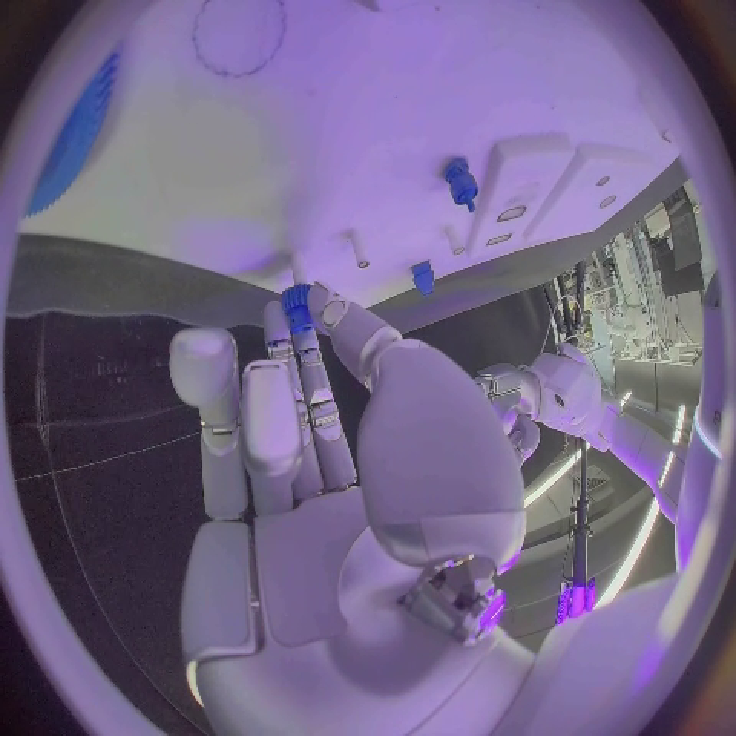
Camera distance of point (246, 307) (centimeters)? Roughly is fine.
17 centimeters

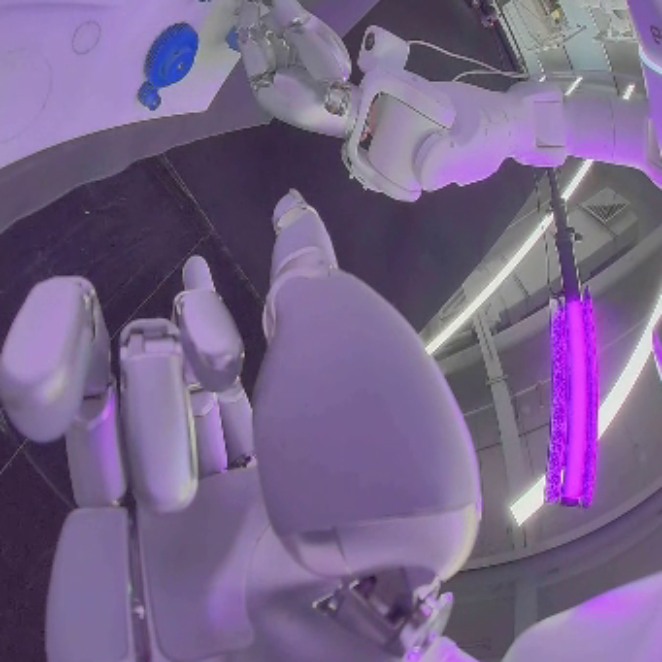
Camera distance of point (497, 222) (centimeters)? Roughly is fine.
122 centimeters

